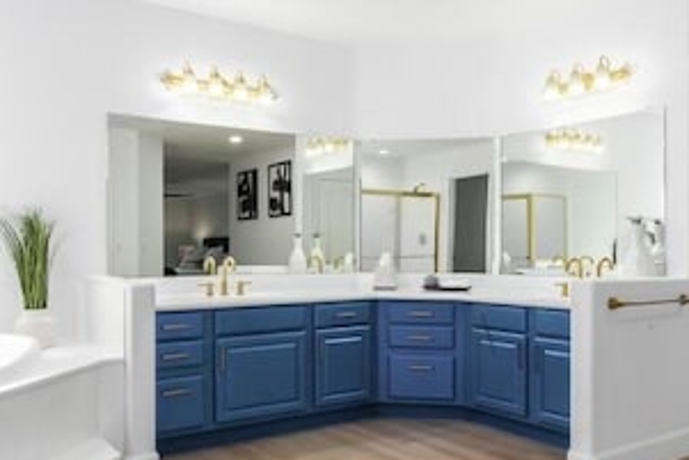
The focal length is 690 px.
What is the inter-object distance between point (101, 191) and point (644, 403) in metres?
3.04

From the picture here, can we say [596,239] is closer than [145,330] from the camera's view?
No

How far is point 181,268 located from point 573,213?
93.4 inches

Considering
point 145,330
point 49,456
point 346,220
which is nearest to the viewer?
point 49,456

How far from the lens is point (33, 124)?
11.9 ft

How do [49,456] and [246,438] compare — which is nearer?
[49,456]

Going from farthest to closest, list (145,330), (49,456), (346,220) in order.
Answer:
1. (346,220)
2. (145,330)
3. (49,456)

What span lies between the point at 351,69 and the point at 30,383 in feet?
10.3

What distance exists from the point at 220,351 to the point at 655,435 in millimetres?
2245

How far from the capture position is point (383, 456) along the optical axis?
3.55 m

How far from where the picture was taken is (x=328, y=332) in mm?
4077

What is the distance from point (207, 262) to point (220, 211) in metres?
0.33

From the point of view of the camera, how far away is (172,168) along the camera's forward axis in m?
4.14

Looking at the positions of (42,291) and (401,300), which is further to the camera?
(401,300)

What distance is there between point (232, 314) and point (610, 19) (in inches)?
105

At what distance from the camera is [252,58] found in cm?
441

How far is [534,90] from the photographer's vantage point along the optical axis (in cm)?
432

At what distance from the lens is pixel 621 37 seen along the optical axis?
3869 millimetres

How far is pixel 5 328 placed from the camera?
352 centimetres

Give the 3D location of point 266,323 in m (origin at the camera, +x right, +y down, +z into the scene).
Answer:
(-0.43, 0.53, 3.82)

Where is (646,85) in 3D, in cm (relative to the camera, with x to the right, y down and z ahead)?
(163, -77, 374)

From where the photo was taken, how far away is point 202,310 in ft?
11.8

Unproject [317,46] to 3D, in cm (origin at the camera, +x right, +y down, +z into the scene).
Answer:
(-19, -123, 471)
